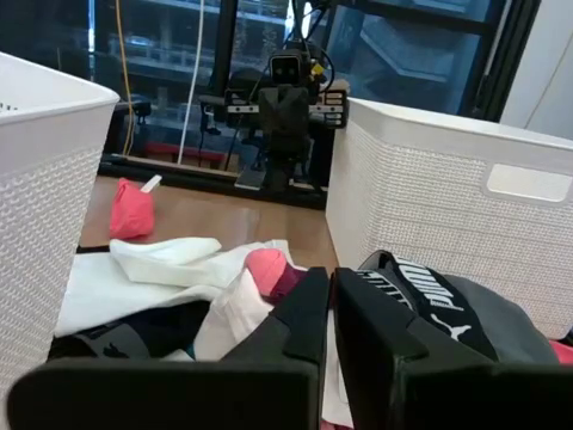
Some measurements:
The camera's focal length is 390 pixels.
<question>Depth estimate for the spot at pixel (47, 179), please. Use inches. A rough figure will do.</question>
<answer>7 inches</answer>
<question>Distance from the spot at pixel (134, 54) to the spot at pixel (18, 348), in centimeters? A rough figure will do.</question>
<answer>277 centimeters</answer>
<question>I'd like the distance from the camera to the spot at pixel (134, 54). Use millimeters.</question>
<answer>2583 millimeters</answer>
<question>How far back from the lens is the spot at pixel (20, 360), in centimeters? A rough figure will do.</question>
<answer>22 centimeters</answer>
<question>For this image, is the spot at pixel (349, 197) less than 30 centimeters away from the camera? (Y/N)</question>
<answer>N</answer>
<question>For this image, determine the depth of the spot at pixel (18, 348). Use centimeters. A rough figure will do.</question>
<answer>21 centimeters</answer>
